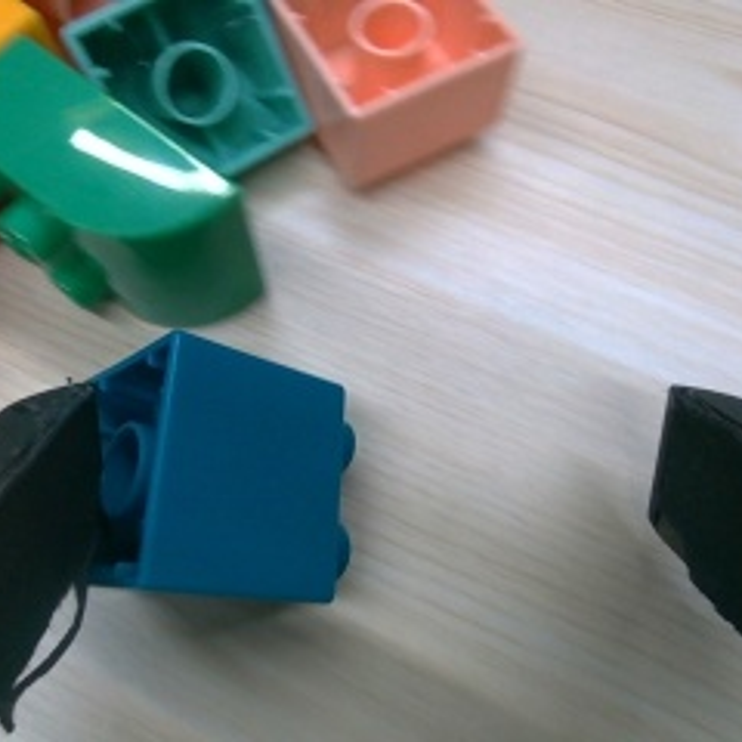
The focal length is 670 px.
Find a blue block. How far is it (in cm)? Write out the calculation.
Pixel: (224, 431)
Edges: (214, 596), (227, 352)
Size in the image = √((227 − 214)² + (596 − 352)²) = 244 px
Actual size ≈ 3.1 cm
Distance from the camera = focal length × actual size / size in the image = 670 × 3.1 / 244 = 8.5 cm
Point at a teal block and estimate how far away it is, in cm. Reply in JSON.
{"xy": [183, 57], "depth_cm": 11.5}
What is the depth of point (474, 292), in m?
0.121
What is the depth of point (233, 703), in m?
0.099
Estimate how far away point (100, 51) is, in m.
0.108
